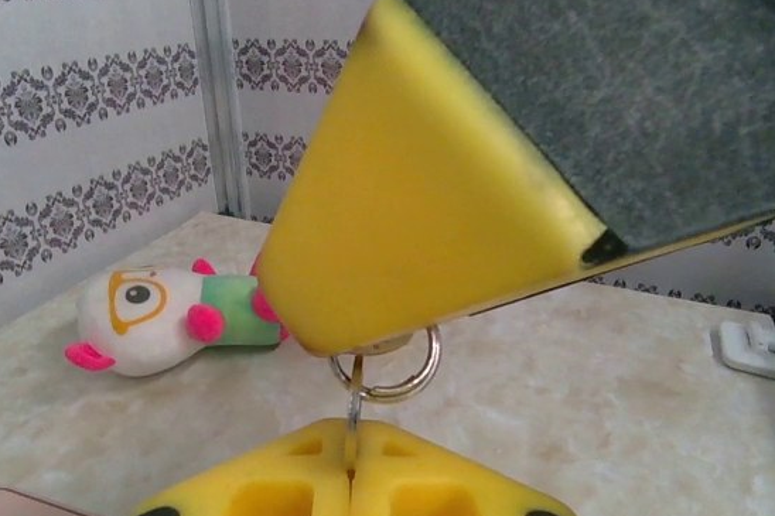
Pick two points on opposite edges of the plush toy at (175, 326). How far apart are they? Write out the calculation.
Physical size ≈ 8.3 cm
Opposite edges: (169, 269), (179, 362)
Size in the image = √((179 − 169)² + (362 − 269)²) = 94 px
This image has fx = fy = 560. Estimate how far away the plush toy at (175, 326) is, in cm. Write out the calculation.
Distance from the camera = focal length × physical size ÷ size in the image = 560 × 8.3 ÷ 94 = 49.4 cm
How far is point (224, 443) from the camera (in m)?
0.417
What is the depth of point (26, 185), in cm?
58.5
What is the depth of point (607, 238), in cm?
5.1
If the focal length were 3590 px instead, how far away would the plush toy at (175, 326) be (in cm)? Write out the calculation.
Distance from the camera = focal length × physical size ÷ size in the image = 3590 × 8.3 ÷ 94 = 317.0 cm
